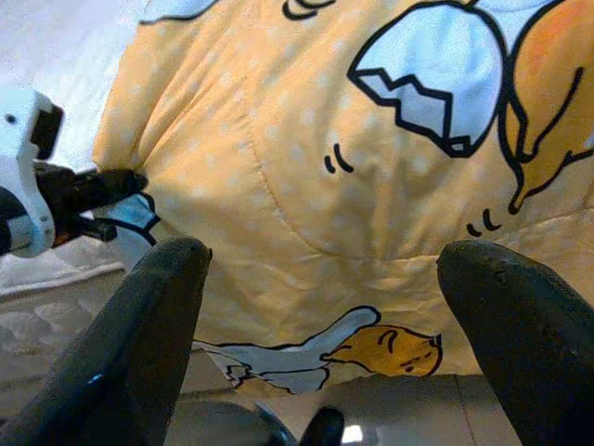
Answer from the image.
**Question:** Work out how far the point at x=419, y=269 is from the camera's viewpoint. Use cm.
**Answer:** 29.1 cm from the camera.

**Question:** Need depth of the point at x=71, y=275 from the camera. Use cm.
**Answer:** It's roughly 40.0 cm from the lens.

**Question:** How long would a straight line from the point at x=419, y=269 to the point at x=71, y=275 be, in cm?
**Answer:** approx 35.3 cm

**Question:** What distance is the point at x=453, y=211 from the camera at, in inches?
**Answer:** Maybe 10.3 in.

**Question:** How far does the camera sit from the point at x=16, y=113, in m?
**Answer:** It's 0.229 m away.

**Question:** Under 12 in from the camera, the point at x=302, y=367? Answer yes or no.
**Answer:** no

